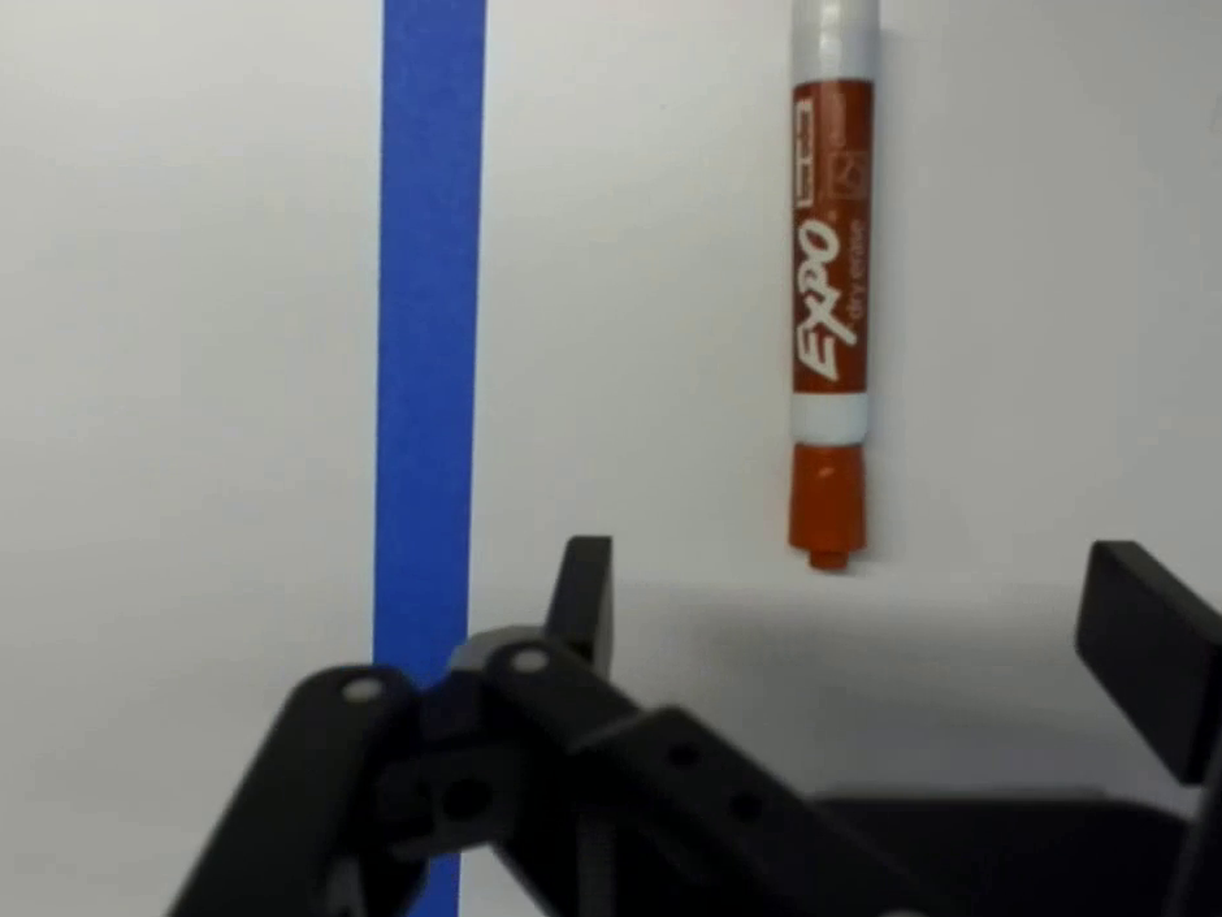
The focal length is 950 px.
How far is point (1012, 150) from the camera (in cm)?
21.2
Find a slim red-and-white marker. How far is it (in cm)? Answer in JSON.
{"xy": [831, 286], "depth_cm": 20.9}
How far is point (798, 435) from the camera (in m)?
0.22
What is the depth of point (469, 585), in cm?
23.7
